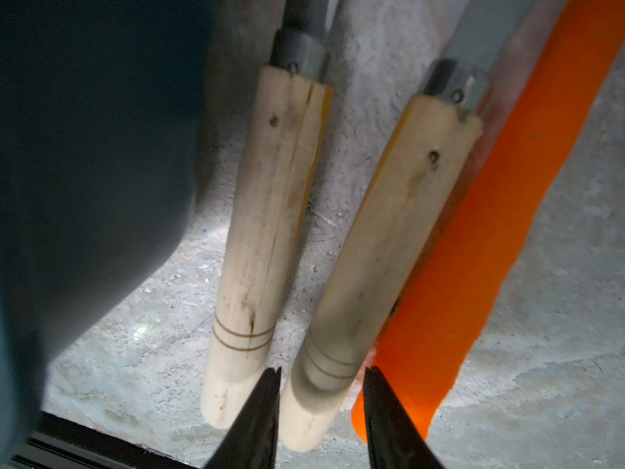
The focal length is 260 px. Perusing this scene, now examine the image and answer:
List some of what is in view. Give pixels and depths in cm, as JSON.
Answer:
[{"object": "orange handle", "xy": [503, 203], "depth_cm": 7.1}, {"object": "wooden handle", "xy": [271, 211], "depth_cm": 7.6}]

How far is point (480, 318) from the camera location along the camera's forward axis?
0.081m

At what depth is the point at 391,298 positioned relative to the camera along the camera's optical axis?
8.0cm

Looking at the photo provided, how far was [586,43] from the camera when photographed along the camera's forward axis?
0.060m

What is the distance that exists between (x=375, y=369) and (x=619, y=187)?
9.0cm

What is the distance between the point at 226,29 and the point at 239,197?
0.047m

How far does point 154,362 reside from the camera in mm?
140

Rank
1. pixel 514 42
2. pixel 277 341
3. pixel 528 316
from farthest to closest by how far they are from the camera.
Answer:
pixel 277 341 > pixel 528 316 > pixel 514 42

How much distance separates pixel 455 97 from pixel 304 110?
0.036m

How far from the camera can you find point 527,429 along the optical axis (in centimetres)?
11.2

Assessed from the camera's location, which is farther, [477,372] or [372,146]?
[477,372]

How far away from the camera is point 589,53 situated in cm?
6.0

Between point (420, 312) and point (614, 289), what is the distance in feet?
0.217

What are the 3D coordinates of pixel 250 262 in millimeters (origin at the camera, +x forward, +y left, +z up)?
(81, 19, -8)

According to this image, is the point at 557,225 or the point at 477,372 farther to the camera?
the point at 477,372

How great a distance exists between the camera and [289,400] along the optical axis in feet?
0.328

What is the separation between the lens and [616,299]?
0.285ft

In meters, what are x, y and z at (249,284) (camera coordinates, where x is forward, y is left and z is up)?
(0.083, 0.020, -0.015)
